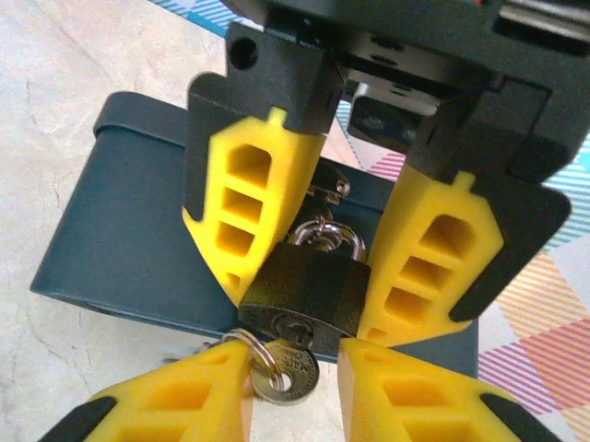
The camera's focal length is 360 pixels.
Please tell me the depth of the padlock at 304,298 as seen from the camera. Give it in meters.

~0.09 m.

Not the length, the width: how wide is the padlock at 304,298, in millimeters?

~29 mm.

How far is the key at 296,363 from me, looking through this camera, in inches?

~4 in.

